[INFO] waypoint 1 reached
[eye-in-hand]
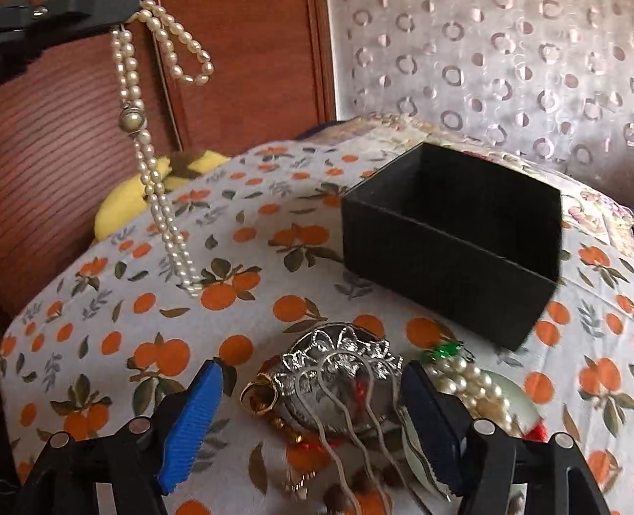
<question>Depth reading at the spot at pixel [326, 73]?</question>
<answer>~1.189 m</answer>
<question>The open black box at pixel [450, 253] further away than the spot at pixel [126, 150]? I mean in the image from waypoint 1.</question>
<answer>no</answer>
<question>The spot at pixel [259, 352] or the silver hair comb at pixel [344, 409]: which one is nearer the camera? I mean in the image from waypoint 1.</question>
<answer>the silver hair comb at pixel [344, 409]</answer>
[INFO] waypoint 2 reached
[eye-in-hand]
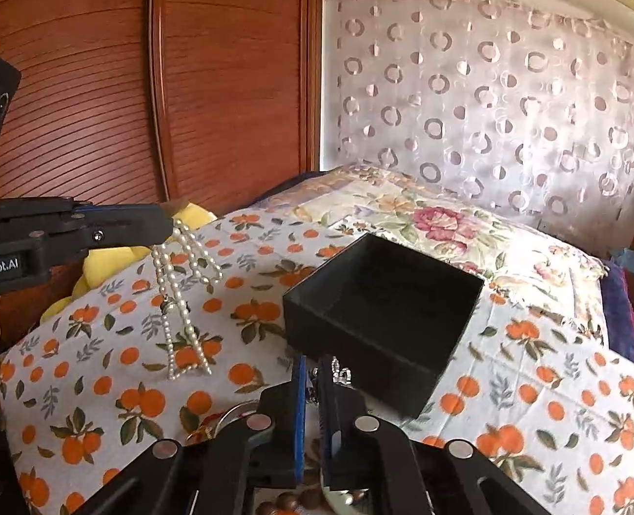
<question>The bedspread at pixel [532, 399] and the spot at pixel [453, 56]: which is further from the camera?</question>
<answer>the spot at pixel [453, 56]</answer>
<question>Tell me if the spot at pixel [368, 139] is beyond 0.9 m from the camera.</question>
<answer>yes</answer>
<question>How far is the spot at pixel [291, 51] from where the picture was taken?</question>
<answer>~1.056 m</answer>
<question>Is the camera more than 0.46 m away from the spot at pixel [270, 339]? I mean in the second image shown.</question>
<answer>no</answer>
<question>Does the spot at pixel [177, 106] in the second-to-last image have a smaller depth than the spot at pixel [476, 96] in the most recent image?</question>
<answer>yes</answer>
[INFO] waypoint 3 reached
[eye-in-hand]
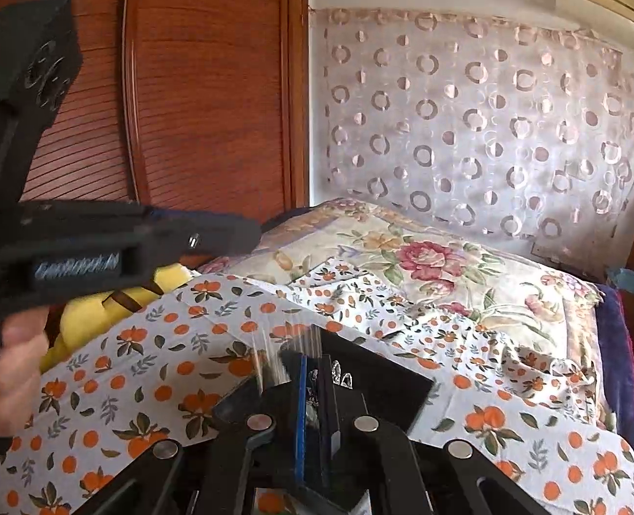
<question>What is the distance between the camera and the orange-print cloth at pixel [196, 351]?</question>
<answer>~0.319 m</answer>
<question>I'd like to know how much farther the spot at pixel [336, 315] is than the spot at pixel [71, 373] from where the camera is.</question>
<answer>~0.416 m</answer>
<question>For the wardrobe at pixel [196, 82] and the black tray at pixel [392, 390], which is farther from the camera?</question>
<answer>the wardrobe</answer>
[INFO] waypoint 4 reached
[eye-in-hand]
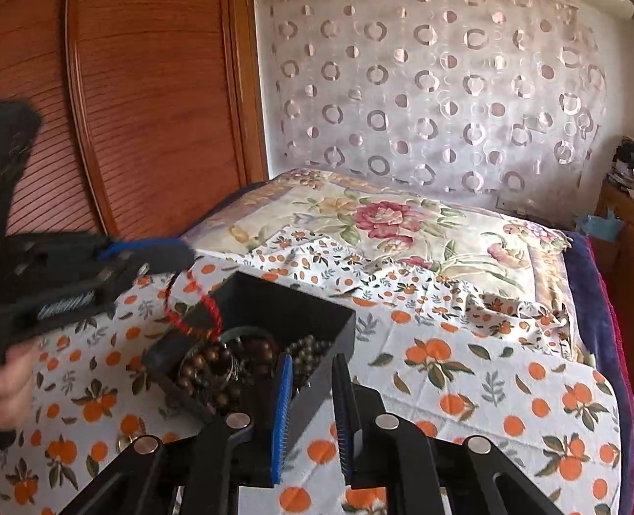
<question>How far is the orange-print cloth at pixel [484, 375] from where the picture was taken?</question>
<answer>~0.228 m</answer>
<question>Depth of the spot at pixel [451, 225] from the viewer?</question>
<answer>~1.039 m</answer>
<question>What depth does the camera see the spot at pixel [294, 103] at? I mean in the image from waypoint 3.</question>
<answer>~1.217 m</answer>
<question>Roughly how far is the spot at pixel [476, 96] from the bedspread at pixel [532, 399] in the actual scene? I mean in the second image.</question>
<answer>~1.963 m</answer>
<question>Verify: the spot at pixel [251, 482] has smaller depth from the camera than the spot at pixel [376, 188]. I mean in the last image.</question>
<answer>yes</answer>
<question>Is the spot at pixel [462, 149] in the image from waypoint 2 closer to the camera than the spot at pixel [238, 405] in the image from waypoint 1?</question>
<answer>no</answer>
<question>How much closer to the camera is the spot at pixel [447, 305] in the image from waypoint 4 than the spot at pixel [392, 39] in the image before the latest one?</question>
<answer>0.904 m</answer>
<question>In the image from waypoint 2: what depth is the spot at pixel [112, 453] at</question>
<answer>~0.148 m</answer>
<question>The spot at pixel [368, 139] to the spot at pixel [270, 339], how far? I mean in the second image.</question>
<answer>~2.136 m</answer>
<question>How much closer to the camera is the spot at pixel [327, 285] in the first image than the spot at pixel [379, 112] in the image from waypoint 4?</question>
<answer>1.617 m</answer>
